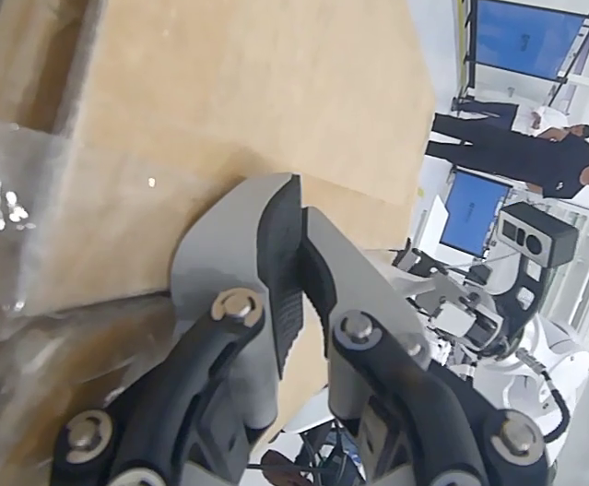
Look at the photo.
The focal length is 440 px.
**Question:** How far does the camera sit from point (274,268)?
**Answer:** 0.103 meters

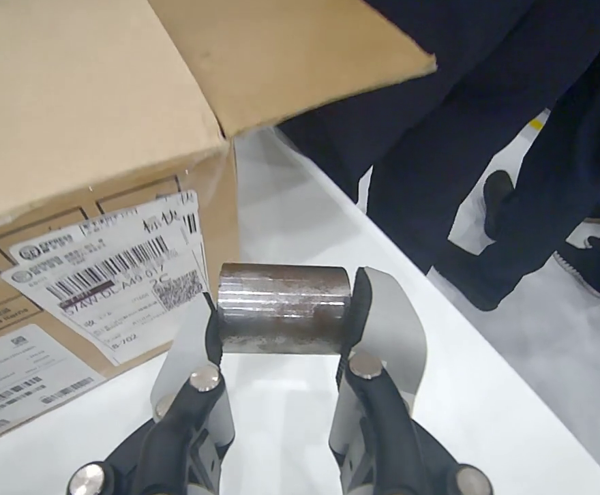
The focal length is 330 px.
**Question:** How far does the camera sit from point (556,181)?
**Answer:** 0.656 meters

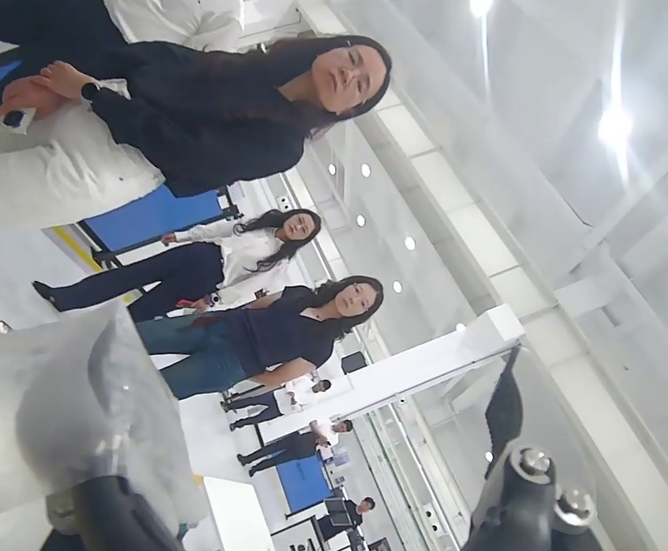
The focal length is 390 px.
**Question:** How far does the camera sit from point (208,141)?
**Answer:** 1.019 meters

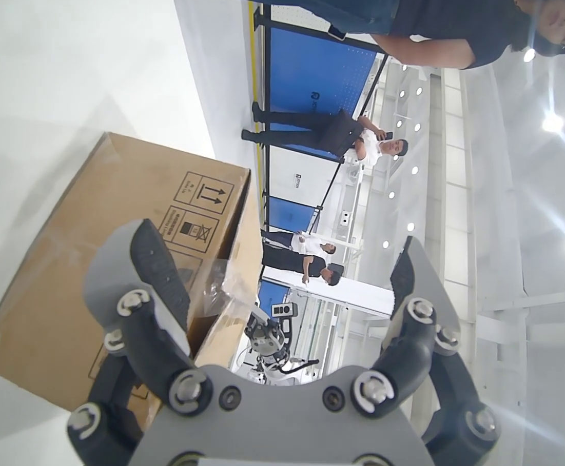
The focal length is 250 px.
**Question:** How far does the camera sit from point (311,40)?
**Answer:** 1.987 meters

